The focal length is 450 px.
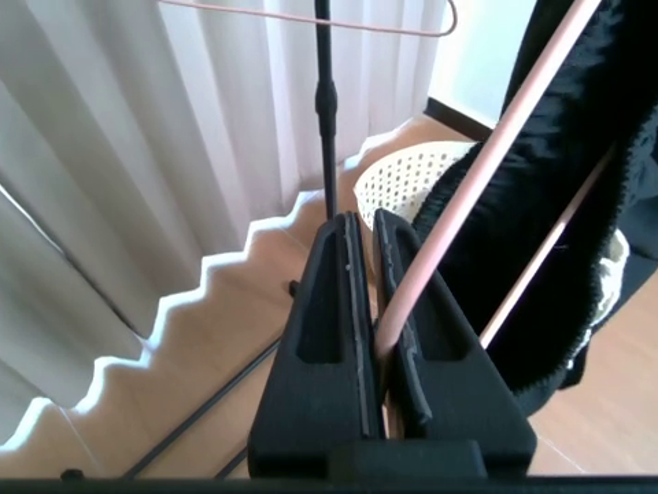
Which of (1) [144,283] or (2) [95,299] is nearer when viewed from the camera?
(2) [95,299]

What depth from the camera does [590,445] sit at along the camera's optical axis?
1.133 metres

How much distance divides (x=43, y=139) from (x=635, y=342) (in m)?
1.588

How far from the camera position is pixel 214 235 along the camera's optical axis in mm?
1378

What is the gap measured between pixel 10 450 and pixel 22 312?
18.21 inches

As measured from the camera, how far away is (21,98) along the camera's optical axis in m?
0.782

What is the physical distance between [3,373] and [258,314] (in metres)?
0.658

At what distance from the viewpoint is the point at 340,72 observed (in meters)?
1.371

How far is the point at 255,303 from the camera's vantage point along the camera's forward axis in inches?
55.91

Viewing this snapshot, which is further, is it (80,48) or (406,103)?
(406,103)

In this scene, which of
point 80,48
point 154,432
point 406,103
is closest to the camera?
point 80,48

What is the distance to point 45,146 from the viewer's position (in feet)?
2.827

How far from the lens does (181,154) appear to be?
43.57 inches

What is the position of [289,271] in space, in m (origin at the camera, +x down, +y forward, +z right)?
(0.079, 1.489, -0.132)

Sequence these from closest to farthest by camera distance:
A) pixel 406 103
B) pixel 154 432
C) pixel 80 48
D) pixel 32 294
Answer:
pixel 80 48 → pixel 32 294 → pixel 154 432 → pixel 406 103

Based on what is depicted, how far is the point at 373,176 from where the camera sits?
1.323 m

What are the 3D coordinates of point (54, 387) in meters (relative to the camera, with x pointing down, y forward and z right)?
(0.365, 1.148, -0.714)

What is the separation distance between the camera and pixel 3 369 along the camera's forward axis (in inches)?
40.81

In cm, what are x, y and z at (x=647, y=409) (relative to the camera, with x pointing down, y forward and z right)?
(43.5, 117.8, 85.3)

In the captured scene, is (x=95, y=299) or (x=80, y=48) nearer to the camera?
(x=80, y=48)

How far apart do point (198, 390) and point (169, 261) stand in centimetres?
37.4

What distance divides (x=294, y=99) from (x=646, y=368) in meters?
1.266

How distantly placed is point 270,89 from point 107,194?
1.575ft
